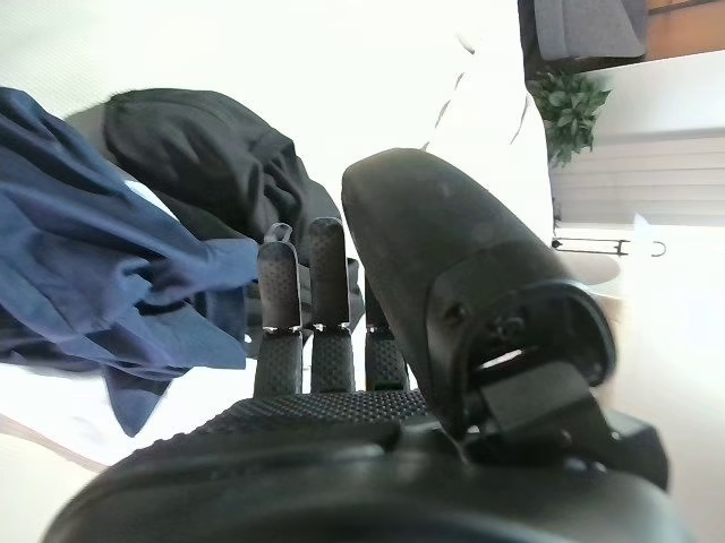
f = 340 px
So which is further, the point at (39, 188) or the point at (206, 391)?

The point at (206, 391) is the farther one.

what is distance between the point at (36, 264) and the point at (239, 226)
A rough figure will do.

I'd say 18 centimetres.

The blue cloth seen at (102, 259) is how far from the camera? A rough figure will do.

I'd say 23 centimetres.

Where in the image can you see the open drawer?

I can't spot any open drawer.

